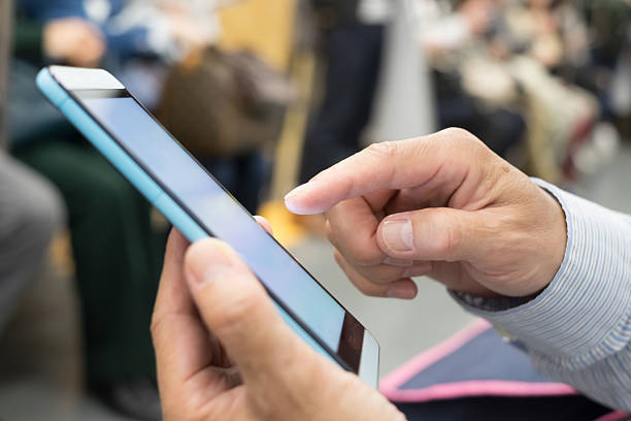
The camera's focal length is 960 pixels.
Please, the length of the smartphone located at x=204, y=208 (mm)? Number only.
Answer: 145
